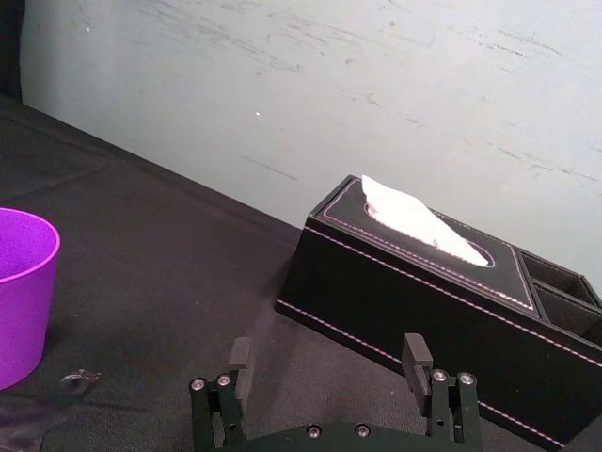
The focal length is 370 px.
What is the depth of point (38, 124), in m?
0.469
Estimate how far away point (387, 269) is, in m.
0.262
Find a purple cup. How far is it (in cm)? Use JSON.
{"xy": [18, 292], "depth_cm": 16.4}
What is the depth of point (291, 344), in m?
0.287
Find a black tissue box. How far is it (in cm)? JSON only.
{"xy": [423, 312], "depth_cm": 26.5}
